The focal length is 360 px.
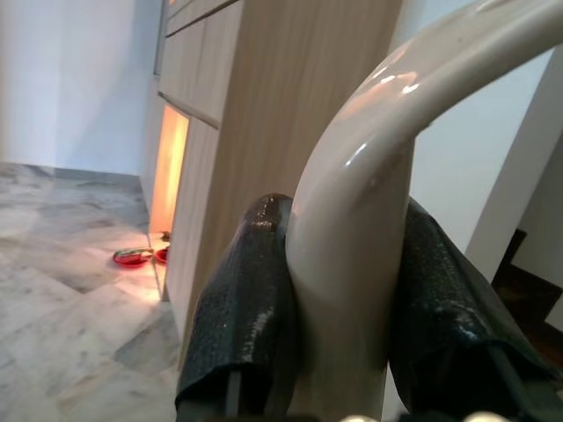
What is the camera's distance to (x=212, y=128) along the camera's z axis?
0.95 metres

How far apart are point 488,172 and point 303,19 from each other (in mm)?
548

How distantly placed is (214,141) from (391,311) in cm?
90.1

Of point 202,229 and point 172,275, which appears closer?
point 202,229

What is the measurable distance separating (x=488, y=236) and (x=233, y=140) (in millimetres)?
620

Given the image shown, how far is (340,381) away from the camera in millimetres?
68

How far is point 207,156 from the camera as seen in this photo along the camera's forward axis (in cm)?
97.3

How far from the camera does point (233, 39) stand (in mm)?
844

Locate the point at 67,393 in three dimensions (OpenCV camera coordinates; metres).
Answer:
(-0.571, 0.501, 0.934)

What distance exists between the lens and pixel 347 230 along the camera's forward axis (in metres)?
0.06

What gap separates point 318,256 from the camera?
0.06m

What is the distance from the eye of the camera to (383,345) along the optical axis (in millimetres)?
68

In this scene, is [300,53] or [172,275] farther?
[172,275]

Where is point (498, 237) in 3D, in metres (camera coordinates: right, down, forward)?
(0.459, 0.070, 0.750)

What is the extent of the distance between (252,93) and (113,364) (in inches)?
35.39

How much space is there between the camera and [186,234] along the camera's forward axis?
113.8 centimetres

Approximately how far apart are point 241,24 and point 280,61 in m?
0.12

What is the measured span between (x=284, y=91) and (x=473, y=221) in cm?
53.7

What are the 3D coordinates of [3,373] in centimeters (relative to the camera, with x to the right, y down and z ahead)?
(-75.3, 45.5, 95.4)

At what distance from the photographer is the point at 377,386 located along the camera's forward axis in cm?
7.2
